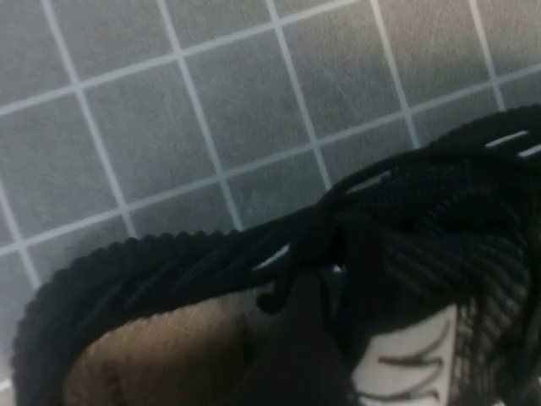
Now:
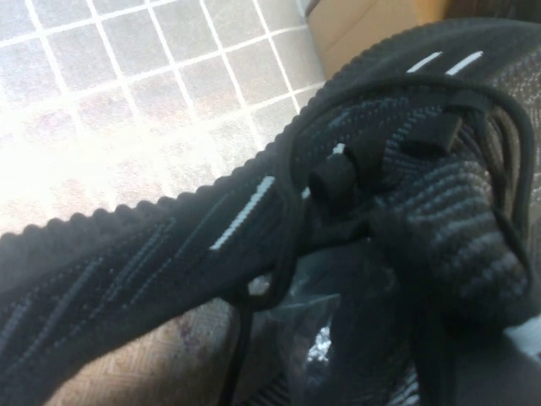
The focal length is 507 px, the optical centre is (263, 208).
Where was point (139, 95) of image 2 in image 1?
out of view
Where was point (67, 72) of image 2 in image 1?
out of view
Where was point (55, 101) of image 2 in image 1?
out of view
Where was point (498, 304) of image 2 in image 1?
on the gripper
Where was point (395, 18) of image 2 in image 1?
out of view
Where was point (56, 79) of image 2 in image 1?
out of view
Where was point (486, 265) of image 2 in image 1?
moved
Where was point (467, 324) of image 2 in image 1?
on the gripper
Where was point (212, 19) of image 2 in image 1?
out of view
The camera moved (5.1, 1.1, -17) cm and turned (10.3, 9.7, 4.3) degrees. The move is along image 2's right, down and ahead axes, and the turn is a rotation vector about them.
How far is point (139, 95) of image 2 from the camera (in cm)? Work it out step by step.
Same point in image 1: out of view, so can't triangulate
Estimated depth ≈ 37.2 cm
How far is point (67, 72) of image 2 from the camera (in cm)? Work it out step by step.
Same point in image 1: out of view, so can't triangulate
Estimated depth ≈ 35.8 cm
